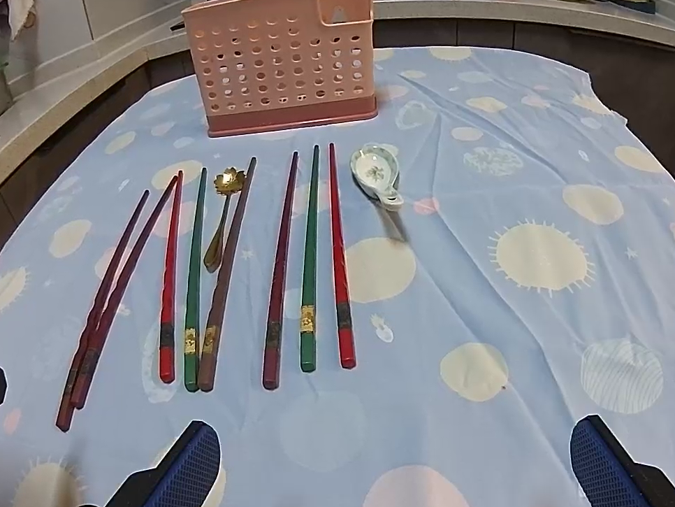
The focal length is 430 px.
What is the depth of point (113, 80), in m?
0.619
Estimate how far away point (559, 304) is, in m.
0.235
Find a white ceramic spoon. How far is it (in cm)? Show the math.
Position in the image: (376, 177)
Endpoints: (354, 181), (398, 176)
Span in pixels = sqrt((398 - 354)^2 + (181 - 176)^2) = 44 px
Actual span ≈ 3.5 cm
Distance = focal length * actual span / span in pixels = 430 * 3.5 / 44 = 34.2 cm
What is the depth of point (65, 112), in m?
0.502
